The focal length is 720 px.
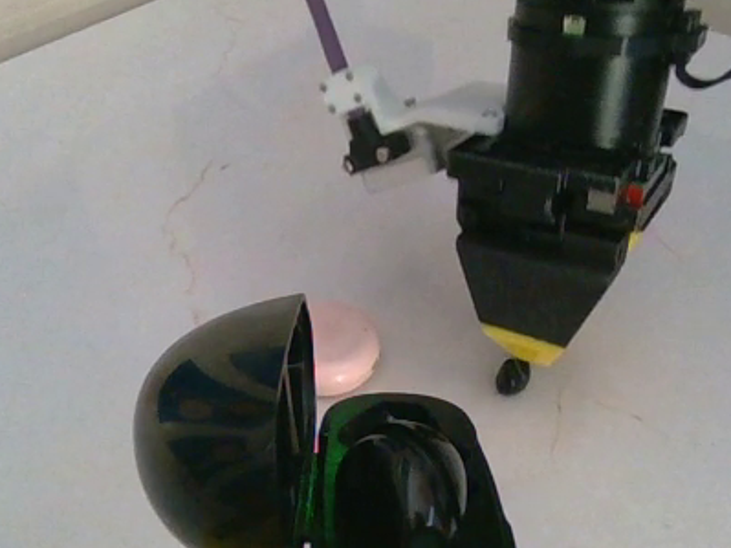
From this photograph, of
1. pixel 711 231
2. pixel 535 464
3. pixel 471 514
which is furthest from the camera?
pixel 711 231

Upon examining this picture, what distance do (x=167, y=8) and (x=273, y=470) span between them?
2.096ft

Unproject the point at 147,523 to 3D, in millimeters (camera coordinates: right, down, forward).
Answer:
(-83, 95, 271)

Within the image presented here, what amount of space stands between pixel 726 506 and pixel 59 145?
1.402ft

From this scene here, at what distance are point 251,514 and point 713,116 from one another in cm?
53.6

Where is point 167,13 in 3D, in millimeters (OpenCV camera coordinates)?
(-164, -215, 624)

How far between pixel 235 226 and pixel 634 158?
0.761ft

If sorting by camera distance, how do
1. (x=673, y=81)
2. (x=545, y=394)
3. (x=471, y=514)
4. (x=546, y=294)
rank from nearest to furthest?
(x=471, y=514)
(x=546, y=294)
(x=545, y=394)
(x=673, y=81)

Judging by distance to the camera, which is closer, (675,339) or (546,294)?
(546,294)

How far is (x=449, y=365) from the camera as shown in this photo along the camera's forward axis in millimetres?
333

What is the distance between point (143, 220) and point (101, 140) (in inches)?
3.77

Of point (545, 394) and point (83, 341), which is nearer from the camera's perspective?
point (545, 394)

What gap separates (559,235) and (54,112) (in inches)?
15.04

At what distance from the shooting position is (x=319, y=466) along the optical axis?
0.075m

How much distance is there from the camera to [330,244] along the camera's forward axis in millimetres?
400

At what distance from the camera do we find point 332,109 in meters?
0.295

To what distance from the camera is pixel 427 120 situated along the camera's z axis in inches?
11.28

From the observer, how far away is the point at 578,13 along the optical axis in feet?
0.766

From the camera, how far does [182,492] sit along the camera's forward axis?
0.066 meters

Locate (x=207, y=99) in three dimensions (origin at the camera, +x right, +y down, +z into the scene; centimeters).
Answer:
(-11.0, -12.0, 51.8)

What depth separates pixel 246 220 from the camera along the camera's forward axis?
414 millimetres

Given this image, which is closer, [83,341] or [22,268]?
[83,341]

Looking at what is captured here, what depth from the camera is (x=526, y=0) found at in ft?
0.812
